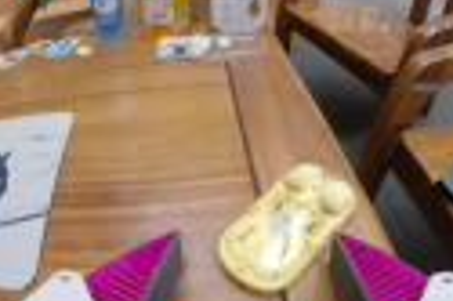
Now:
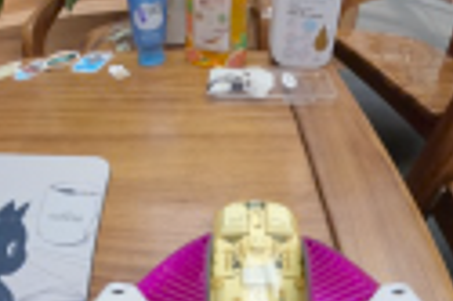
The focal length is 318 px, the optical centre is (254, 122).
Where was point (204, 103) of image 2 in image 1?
[152, 65]
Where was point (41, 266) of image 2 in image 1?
[18, 191]
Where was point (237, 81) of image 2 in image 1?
[179, 46]
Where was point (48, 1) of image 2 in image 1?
[24, 4]
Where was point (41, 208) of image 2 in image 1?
[20, 152]
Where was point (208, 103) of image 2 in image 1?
[155, 65]
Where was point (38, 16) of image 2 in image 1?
[15, 17]
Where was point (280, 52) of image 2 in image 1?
[219, 21]
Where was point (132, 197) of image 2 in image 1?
[89, 136]
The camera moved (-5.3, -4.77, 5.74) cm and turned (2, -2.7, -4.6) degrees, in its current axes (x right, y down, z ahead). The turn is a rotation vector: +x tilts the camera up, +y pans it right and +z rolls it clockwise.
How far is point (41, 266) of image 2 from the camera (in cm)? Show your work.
Same point in image 1: (18, 191)
Lens distortion: too large to triangulate
Depth by eye ≈ 16.4 cm
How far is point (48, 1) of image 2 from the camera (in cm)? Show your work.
Same point in image 1: (24, 4)
Lens distortion: too large to triangulate
Depth by eye ≈ 71.3 cm
